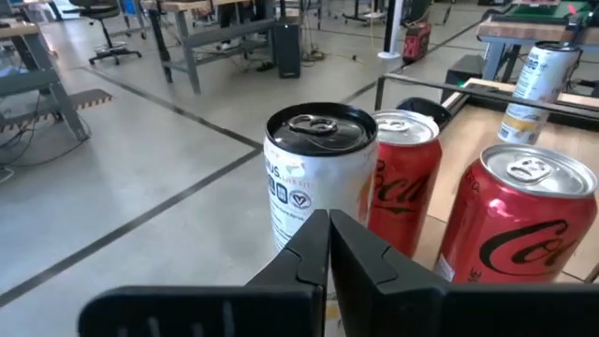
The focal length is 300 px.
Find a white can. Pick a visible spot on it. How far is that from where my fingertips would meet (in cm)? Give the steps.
Where the fingertips would meet: pixel (329, 224), depth ≈ 11.0 cm
White can: pixel (317, 178), depth ≈ 13.4 cm
Forward = object depth - fingertip depth = 13.4 - 11.0 = 2.4 cm
Right of the fingertips ≈ -0.3 cm
Down from the fingertips ≈ -1.6 cm
Total distance = √(forward² + right² + down²) = √(2.4² + (-0.3)² + (-1.6)²) = 2.9 cm
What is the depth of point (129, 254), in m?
1.45
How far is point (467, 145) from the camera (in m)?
0.51
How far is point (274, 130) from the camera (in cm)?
14.7
